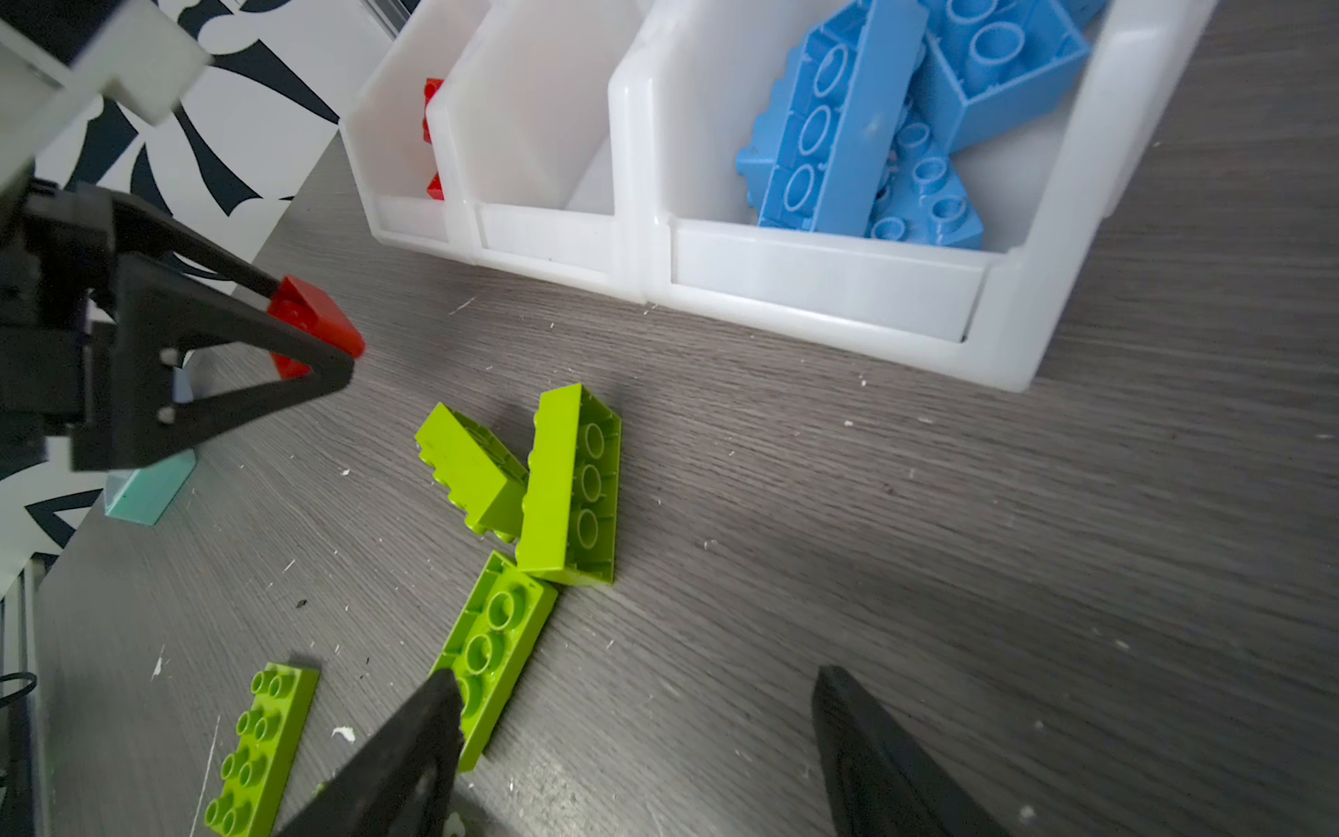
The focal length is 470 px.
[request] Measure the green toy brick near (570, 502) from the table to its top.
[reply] It stands 3.2cm high.
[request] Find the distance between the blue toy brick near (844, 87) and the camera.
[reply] 14.0cm or so.
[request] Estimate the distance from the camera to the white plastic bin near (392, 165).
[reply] 30.9cm.
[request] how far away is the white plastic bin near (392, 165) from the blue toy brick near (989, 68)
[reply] Roughly 32.2cm in a straight line.
